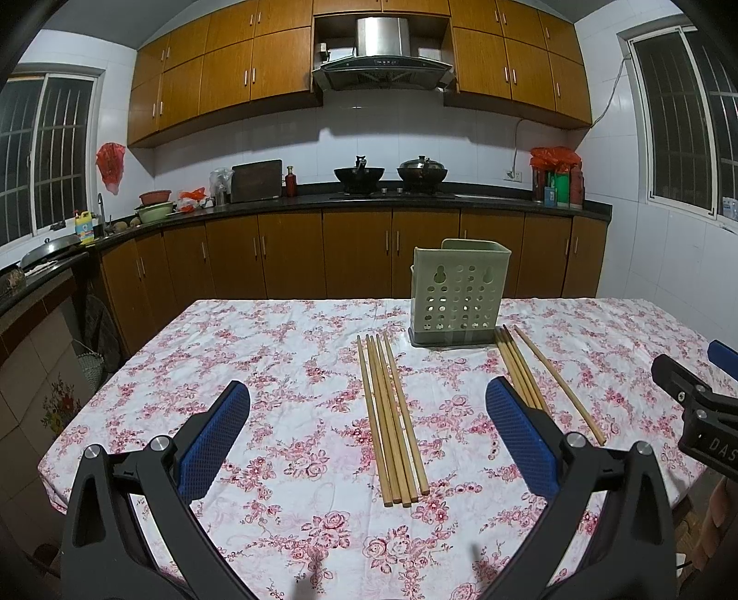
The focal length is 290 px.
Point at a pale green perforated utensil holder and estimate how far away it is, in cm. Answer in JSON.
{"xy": [457, 280], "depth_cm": 36.1}
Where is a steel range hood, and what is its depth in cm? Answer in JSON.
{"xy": [383, 61], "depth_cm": 122.1}
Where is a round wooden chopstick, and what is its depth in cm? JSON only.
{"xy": [365, 378], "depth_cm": 33.5}
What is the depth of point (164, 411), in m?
0.255
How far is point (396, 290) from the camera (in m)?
1.638
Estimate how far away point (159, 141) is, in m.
1.638
